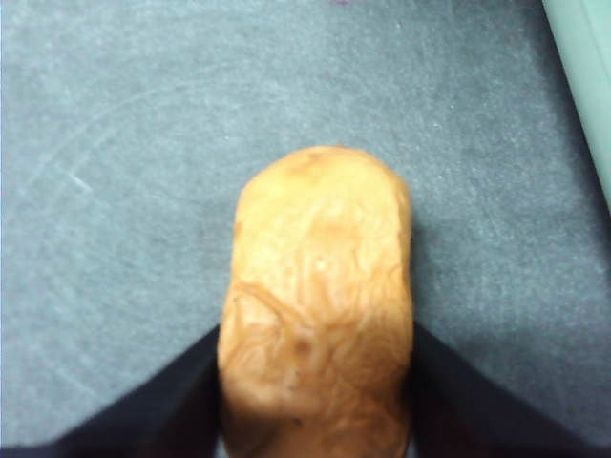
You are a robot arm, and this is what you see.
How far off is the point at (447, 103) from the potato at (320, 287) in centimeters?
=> Around 10.7cm.
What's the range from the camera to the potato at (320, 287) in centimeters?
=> The camera is 8.9cm from the potato at (320, 287).
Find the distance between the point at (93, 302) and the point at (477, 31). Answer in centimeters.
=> Looks like 17.2cm.
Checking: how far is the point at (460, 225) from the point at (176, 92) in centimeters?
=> Around 11.3cm.
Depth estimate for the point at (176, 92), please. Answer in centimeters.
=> About 15.7cm.
